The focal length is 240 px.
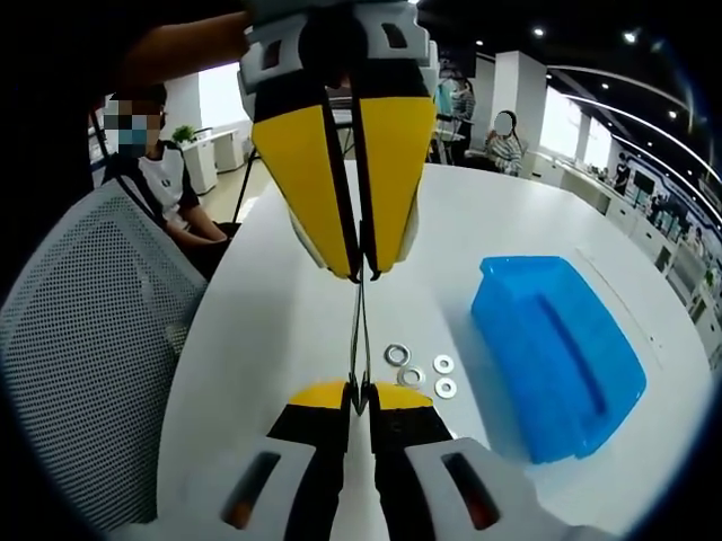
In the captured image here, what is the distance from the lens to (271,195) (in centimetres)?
40.7

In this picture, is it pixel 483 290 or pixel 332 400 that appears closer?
pixel 332 400

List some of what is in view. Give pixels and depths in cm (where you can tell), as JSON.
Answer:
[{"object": "tweezers", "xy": [359, 327]}, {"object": "bench", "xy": [261, 339], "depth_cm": 17.1}, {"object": "blue container", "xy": [558, 351], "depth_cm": 15.7}]

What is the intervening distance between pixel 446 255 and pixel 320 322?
0.547ft

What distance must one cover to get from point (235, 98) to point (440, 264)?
4703 mm

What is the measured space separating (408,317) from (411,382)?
0.06 metres

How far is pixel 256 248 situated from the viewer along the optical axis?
10.61 inches

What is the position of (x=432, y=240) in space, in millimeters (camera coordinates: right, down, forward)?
(89, -44, 293)

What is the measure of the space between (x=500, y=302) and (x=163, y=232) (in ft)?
1.02

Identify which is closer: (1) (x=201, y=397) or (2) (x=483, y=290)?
(1) (x=201, y=397)

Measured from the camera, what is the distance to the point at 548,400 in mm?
93

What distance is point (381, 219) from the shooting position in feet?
0.17

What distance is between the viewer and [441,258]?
262 millimetres

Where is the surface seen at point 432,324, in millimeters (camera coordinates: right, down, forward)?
(58, 41, 190)

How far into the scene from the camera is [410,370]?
157 mm

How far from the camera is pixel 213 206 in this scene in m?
2.17

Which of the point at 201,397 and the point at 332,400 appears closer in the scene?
the point at 332,400

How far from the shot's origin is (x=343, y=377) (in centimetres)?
15.2
